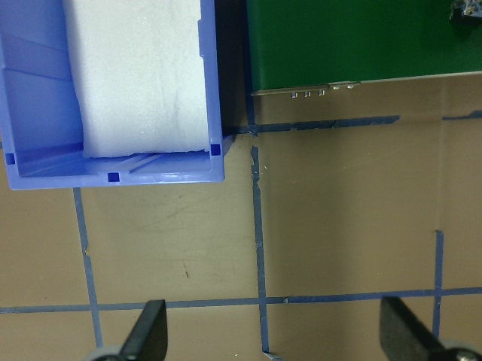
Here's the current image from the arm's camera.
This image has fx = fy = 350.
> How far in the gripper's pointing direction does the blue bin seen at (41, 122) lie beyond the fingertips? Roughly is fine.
~0.21 metres.
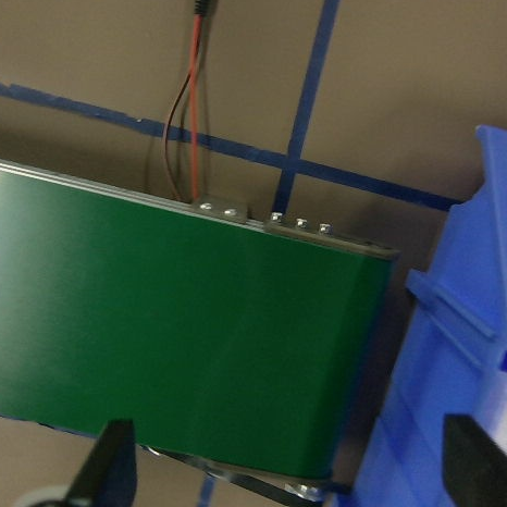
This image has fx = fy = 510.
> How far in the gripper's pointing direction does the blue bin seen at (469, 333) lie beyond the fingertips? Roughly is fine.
~0.11 metres.
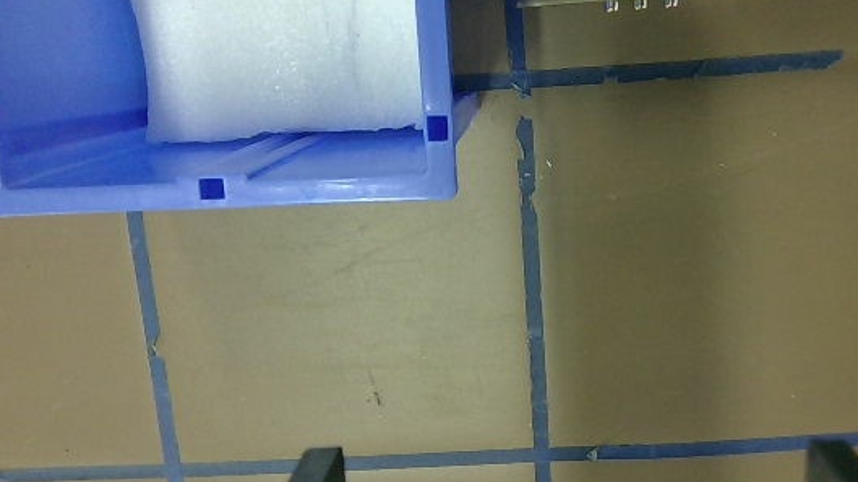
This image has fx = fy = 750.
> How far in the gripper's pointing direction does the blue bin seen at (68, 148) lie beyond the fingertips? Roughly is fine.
~0.20 metres.
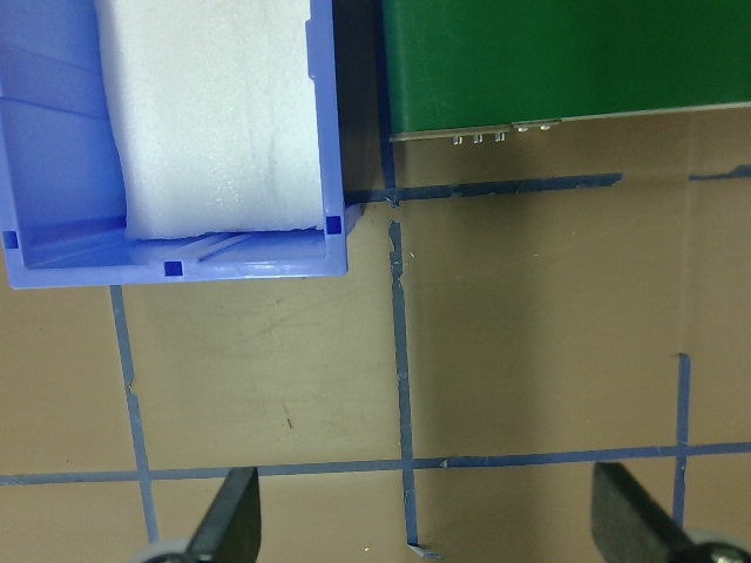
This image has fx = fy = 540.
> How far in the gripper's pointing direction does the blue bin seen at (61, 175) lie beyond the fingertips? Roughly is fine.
~0.21 metres.
